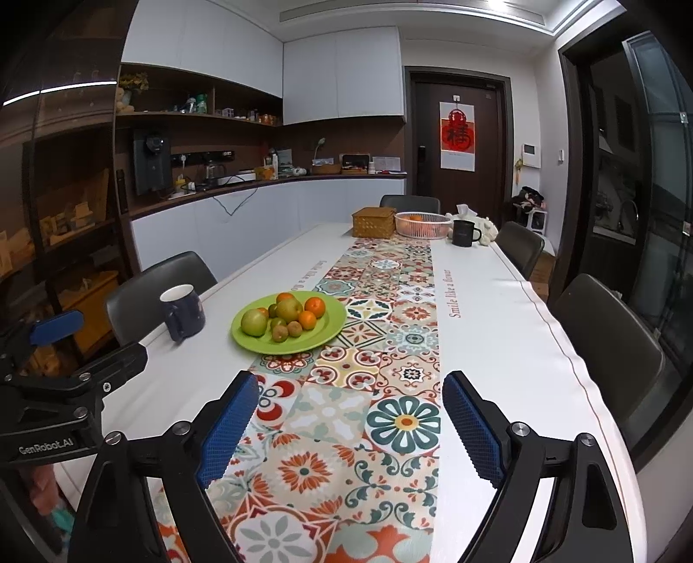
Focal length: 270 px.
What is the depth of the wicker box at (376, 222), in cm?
110.0
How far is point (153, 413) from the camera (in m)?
0.285
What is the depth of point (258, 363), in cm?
40.4
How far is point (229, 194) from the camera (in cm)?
131.9
